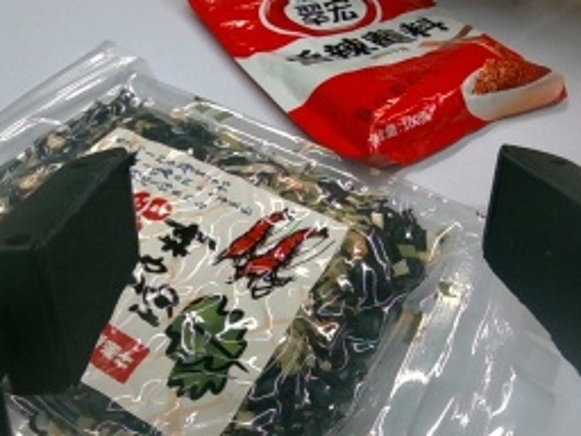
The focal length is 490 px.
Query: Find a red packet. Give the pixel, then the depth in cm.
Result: (368, 53), 28.3 cm
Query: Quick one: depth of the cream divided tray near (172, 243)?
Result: I can't find the cream divided tray in this picture.
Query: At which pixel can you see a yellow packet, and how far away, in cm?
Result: The camera can't see the yellow packet from here.
